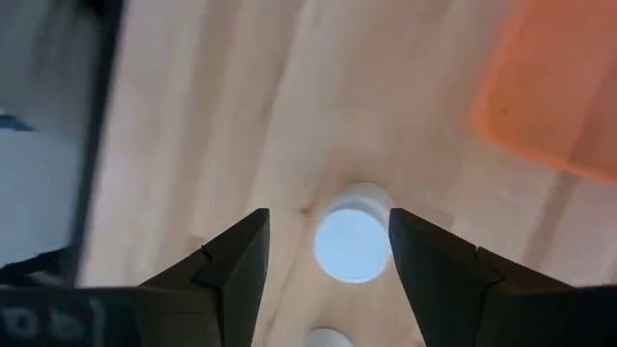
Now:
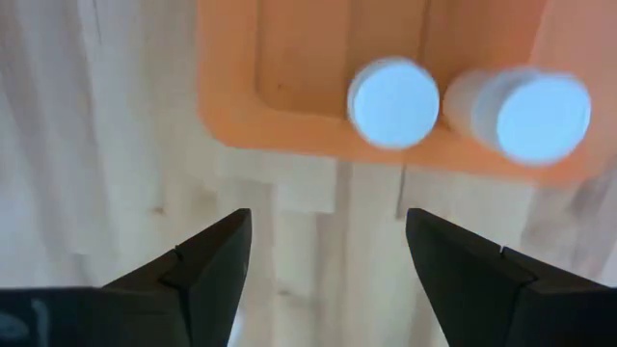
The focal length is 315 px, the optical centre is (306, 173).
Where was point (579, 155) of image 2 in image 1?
out of view
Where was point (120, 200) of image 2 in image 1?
[267, 189]
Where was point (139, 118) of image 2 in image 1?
[325, 108]
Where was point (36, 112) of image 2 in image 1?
[218, 79]
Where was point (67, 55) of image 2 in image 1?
[275, 31]
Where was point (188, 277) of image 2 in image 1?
on the gripper
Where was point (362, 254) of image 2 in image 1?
hidden
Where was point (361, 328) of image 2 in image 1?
out of view
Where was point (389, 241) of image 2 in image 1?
hidden
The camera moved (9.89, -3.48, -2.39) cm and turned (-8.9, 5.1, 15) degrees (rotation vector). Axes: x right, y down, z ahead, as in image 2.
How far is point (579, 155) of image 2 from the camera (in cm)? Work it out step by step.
Match in image 1: out of view, so can't triangulate
Depth ≈ 20.0 cm
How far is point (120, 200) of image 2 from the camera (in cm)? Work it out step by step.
Match in image 1: (267, 189)
Lens distortion: small
With the camera's turn undone = (267, 189) rotated by (8.9, -5.1, -15) degrees = (237, 154)
Shift in x = 237 - 120 = 117 px
Pixels from centre = 237 - 306 = -69 px
Depth = (focal length · move right - pixels from centre · move ahead) / shift = (315 · 9.89 - (-69) · (-2.39)) / 117 = (3115.35 - 164.91) / 117 = 2950.44 / 117 = 25.2 cm
